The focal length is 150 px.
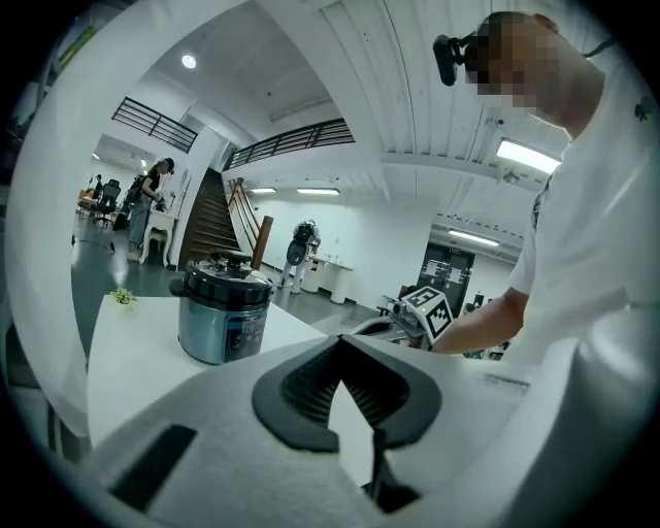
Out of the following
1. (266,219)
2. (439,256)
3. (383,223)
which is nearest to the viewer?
(266,219)

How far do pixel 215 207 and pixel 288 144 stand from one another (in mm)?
2423

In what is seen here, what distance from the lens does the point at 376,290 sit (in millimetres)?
3207

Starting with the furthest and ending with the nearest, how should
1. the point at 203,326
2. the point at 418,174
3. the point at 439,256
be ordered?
the point at 439,256, the point at 418,174, the point at 203,326

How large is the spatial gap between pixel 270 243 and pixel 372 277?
10.543ft

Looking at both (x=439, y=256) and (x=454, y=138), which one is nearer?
(x=454, y=138)

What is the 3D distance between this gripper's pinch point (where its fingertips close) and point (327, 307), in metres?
2.738

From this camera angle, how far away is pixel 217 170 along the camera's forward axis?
4.630 m

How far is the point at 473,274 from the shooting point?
4118mm

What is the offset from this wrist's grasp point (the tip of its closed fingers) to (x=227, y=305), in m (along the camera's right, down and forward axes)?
(-0.241, 0.044, 0.183)

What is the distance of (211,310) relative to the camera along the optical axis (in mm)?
275

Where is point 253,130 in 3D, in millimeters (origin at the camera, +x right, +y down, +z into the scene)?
(-3072, -4932, 4441)

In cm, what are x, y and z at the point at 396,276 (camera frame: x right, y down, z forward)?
(127.3, 32.9, 307.2)

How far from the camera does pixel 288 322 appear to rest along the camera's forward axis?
28.57 inches

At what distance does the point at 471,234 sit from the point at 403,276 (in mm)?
1999

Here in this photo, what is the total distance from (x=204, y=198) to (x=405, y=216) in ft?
11.976

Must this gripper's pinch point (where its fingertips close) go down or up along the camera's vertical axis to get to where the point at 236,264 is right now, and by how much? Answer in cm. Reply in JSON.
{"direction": "up", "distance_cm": 4.4}

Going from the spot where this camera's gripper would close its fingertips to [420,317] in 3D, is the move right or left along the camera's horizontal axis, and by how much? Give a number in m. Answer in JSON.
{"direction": "right", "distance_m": 0.134}

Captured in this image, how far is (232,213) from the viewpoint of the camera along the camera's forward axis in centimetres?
370.3

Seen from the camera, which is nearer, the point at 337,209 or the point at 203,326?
the point at 203,326

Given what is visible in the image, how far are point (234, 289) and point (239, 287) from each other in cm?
1.3

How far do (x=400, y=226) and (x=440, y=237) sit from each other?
1947 mm

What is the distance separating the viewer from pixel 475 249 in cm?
377.4

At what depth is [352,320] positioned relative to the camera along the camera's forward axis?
309.8 cm

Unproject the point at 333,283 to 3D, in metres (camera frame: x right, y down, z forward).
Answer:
(-0.024, 0.514, 3.577)

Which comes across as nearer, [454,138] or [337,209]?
[454,138]

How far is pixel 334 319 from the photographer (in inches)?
96.87
